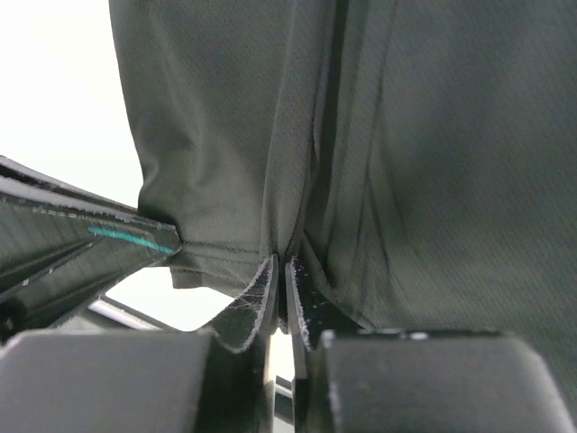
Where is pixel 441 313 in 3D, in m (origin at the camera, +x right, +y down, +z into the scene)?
(0.061, 0.038, 0.138)

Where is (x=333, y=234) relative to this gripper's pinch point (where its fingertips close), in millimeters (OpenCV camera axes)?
(21, -14, -6)

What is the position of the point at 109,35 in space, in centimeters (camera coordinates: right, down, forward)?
(-7.9, -8.1, 15.6)

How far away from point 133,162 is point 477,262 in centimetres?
16.3

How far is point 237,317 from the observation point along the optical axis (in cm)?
8.6

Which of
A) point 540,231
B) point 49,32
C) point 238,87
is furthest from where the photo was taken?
point 49,32

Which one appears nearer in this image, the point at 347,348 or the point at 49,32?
the point at 347,348

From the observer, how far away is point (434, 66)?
0.107 metres

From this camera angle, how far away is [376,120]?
11.9 centimetres

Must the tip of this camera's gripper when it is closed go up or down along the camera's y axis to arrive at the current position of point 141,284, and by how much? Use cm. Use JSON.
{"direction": "down", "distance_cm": 2.1}

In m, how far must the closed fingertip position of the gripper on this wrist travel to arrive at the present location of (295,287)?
0.038

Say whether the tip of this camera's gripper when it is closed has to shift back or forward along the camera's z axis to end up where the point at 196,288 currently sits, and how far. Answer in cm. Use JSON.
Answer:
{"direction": "forward", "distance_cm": 4.7}

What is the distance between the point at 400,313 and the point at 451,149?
6.9cm

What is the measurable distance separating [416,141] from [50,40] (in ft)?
0.585

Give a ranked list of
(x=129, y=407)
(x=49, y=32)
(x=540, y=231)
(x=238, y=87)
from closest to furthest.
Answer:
(x=129, y=407)
(x=540, y=231)
(x=238, y=87)
(x=49, y=32)

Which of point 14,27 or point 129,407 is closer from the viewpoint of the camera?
point 129,407

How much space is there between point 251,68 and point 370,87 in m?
0.046

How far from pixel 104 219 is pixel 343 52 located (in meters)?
0.115

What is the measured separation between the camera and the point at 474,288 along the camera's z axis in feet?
0.424

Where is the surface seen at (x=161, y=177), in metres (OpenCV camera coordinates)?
(-0.060, -0.019, 0.169)

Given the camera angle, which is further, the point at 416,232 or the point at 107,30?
the point at 107,30

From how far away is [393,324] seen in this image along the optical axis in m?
0.149

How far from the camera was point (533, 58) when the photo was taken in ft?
0.325

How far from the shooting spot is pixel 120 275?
0.162 m

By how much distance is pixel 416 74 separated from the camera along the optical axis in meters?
0.109

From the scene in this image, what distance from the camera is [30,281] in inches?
5.38
